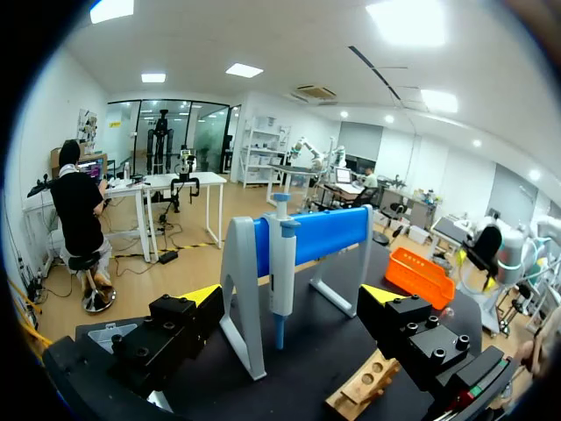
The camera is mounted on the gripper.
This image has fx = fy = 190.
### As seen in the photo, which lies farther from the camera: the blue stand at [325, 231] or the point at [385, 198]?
The point at [385, 198]

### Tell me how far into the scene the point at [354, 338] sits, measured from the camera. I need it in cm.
35.0 cm

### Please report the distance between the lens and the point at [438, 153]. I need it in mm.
3510 mm

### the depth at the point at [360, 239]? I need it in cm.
35.9 cm

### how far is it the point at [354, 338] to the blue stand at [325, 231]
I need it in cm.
28.1 cm

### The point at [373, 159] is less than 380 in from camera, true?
Yes

